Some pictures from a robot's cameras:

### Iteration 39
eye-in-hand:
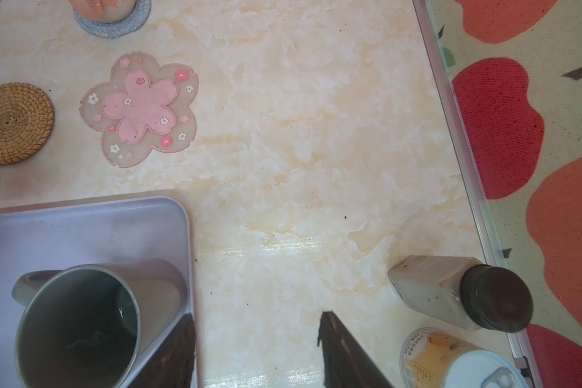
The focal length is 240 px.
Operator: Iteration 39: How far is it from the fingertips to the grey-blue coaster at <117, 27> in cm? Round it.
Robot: 41 centimetres.

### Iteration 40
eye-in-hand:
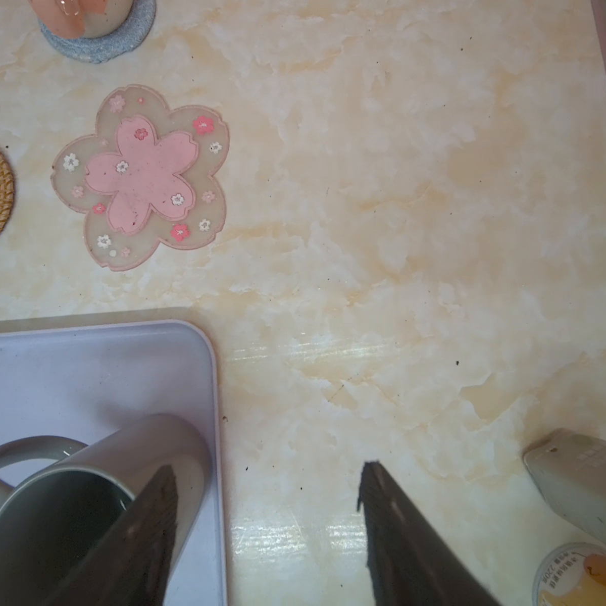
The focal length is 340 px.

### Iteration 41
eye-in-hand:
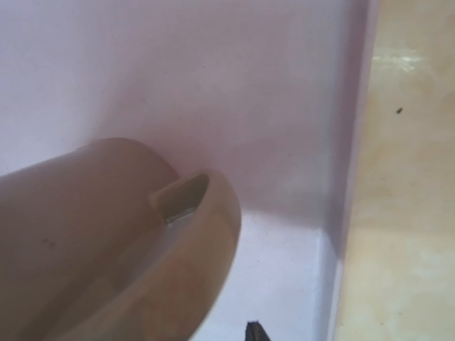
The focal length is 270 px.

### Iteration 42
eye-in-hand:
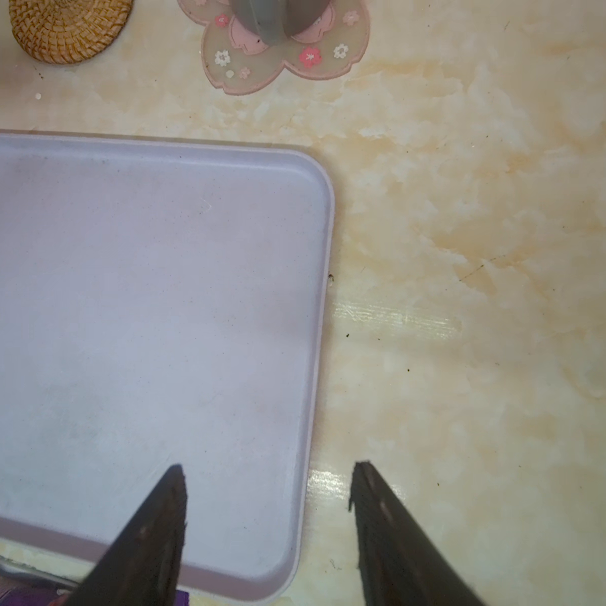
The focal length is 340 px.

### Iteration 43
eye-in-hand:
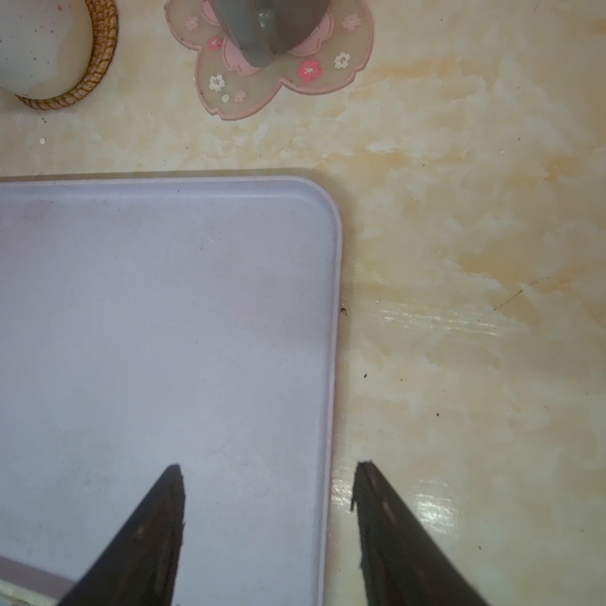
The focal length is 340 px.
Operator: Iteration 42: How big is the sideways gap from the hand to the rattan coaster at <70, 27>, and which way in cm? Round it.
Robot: 15 centimetres to the left.
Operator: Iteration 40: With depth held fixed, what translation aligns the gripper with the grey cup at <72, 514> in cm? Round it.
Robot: 11 centimetres to the left and 11 centimetres down.
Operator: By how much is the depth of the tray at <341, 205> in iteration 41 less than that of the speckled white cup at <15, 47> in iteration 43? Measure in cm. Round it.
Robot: 9 centimetres.
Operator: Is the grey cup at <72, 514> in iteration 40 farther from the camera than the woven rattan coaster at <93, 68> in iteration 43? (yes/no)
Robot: No.
